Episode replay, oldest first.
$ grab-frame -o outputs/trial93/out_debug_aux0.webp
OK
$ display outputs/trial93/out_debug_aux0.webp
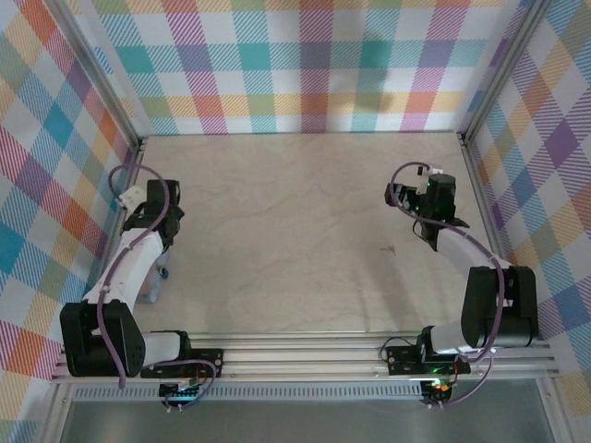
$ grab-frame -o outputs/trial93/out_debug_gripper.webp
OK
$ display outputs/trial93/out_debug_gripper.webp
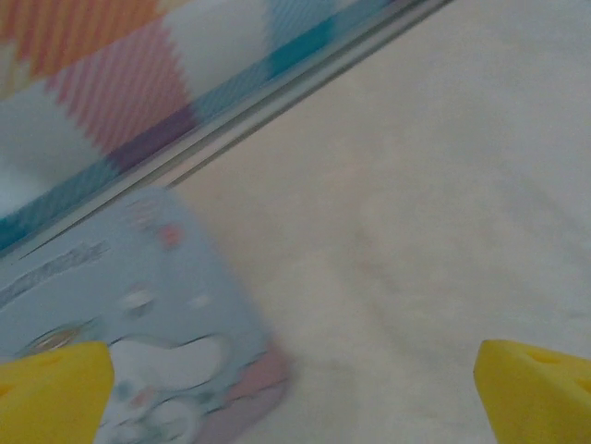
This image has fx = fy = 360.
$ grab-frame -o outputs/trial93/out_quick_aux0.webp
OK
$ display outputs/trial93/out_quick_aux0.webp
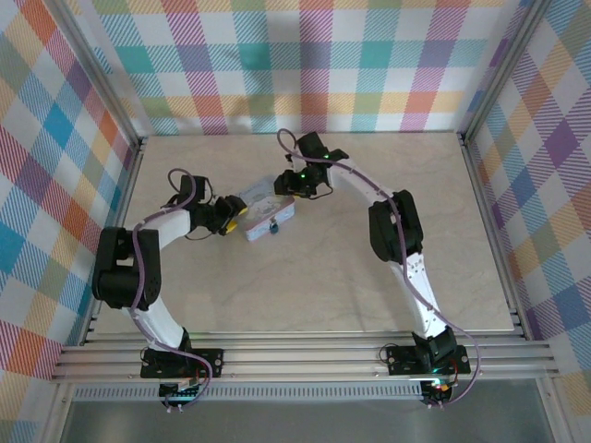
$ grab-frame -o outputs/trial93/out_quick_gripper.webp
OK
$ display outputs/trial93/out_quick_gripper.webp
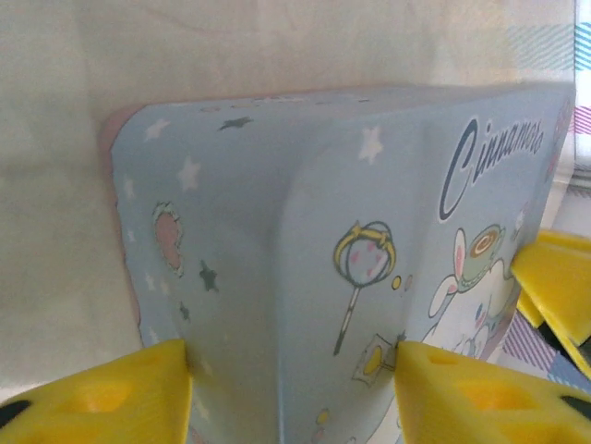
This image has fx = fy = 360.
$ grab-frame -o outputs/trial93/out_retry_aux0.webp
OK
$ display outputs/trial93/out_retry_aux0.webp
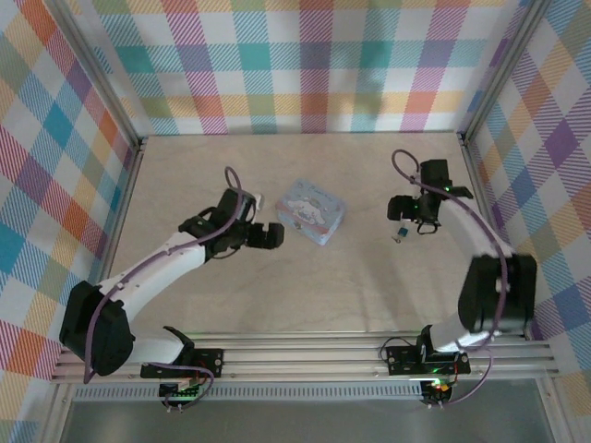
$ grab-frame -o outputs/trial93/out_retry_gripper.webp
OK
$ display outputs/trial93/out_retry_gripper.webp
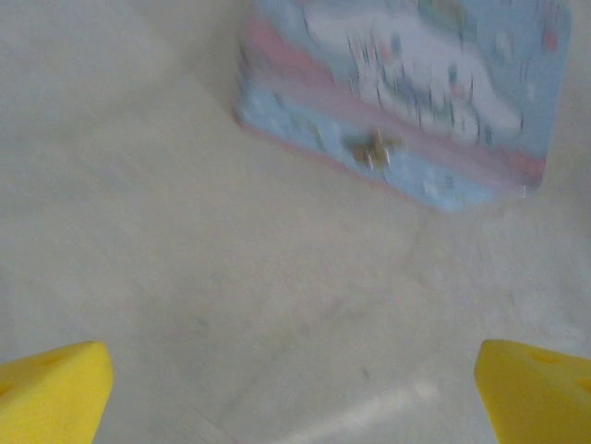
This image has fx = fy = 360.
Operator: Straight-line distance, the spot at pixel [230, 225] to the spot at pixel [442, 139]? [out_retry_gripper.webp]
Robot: My estimate is 12.9 cm.
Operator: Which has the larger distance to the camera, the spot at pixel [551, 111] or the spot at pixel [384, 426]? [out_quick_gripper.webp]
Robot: Farther: the spot at pixel [551, 111]
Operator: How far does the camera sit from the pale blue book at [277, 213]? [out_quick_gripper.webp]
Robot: Estimated at 5.5 cm.
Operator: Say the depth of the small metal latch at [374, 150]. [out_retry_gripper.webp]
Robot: I'd estimate 20.0 cm.
